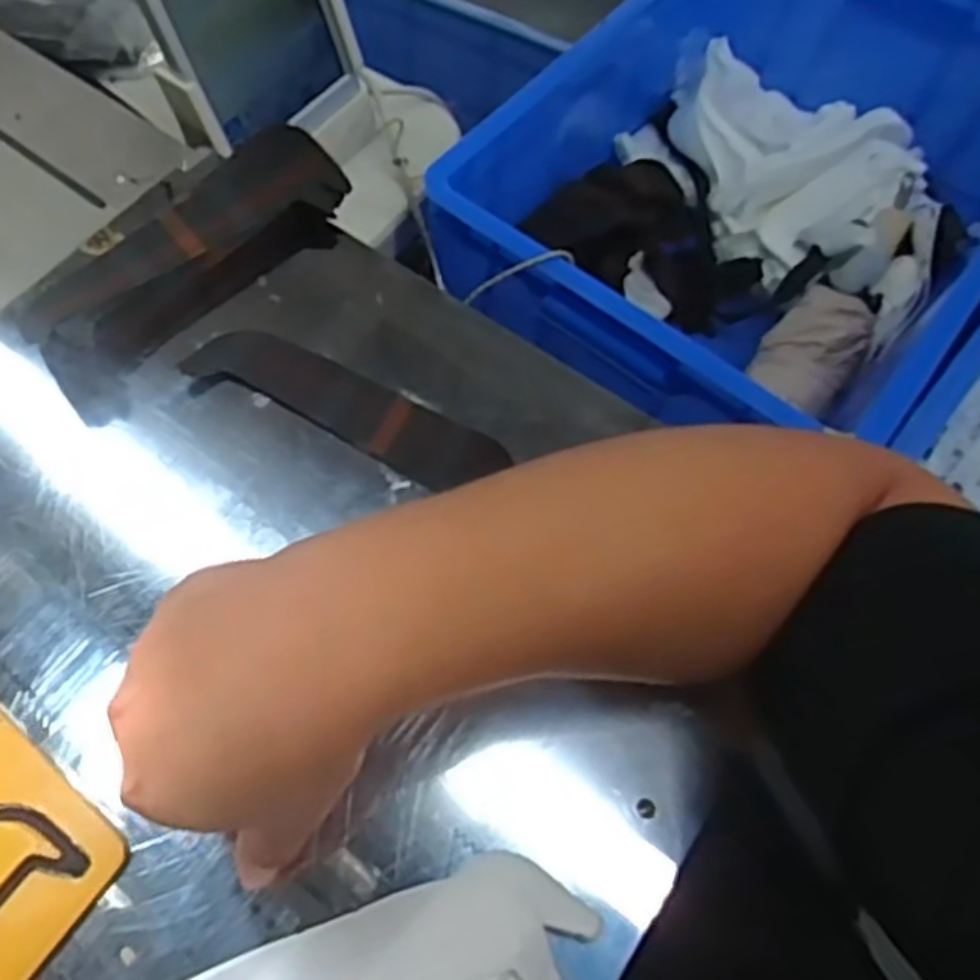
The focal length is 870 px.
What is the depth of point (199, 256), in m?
0.49
